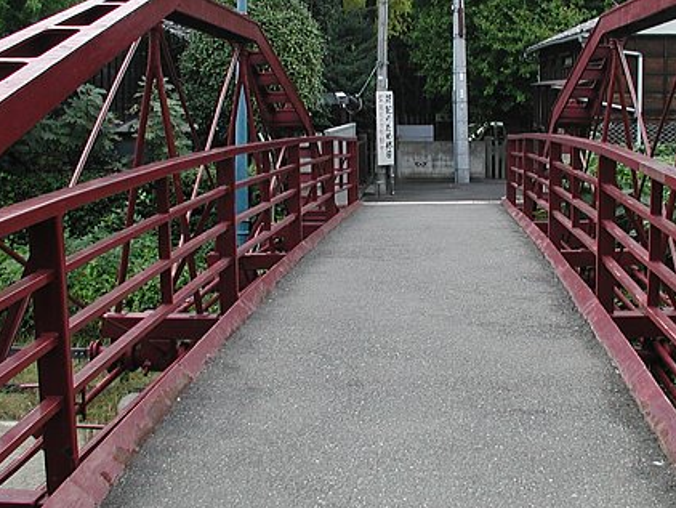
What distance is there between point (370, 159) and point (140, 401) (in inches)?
778

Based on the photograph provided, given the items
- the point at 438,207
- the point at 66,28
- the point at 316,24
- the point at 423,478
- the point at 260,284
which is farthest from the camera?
the point at 316,24

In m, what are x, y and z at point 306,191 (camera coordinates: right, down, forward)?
(-0.29, -0.59, 9.57)

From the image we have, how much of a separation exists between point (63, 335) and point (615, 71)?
571 cm

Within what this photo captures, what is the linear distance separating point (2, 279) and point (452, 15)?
15.4 meters

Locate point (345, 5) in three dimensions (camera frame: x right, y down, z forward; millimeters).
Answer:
(226, -7643, 31285)

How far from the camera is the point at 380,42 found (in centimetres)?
2052

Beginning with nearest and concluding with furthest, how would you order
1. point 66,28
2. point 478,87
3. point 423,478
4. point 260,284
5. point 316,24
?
1. point 423,478
2. point 66,28
3. point 260,284
4. point 316,24
5. point 478,87

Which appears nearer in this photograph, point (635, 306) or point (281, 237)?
point (635, 306)

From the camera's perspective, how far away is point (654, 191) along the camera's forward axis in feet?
16.1

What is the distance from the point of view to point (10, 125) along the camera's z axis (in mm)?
3834

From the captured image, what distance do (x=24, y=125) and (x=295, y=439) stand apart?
1.59 m

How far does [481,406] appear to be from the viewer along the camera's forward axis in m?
4.28

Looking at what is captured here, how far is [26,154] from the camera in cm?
1313

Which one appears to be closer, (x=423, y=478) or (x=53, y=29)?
(x=423, y=478)

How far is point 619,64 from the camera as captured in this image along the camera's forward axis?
23.9 feet

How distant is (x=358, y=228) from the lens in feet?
32.8

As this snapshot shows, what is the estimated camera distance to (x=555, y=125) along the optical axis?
31.6ft

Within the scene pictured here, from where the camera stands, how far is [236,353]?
5097 millimetres

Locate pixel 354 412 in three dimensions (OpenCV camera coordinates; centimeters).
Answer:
(7, 65, 423)

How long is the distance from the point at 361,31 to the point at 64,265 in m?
22.3

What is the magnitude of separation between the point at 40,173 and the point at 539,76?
16256mm
